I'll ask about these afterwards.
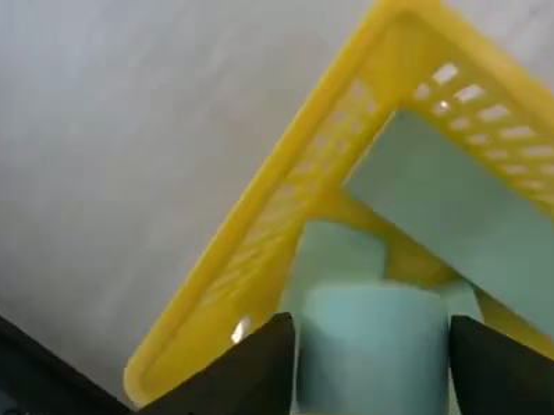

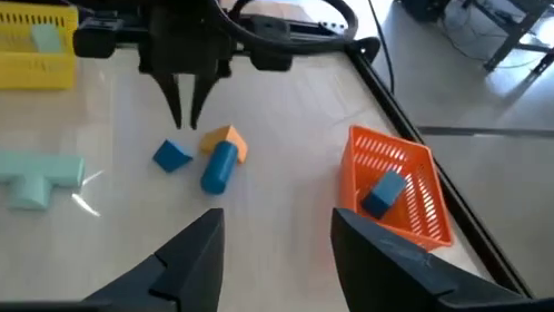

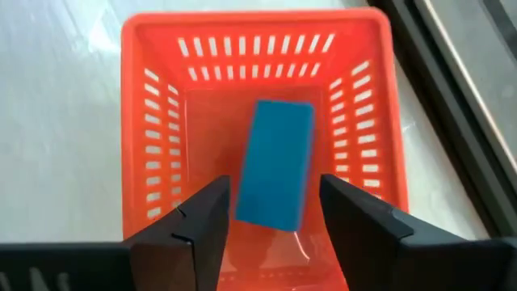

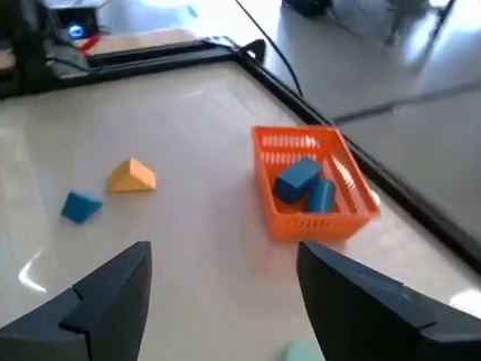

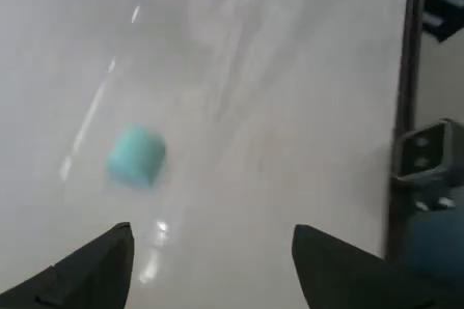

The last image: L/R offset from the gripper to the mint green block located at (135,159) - 1.8 inches left.
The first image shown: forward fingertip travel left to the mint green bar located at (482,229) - 0.8 inches.
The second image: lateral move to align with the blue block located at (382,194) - 5.5 inches right.
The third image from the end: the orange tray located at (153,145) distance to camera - 4.8 inches.
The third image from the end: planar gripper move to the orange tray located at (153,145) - 2.3 inches left, then 0.5 inches up.
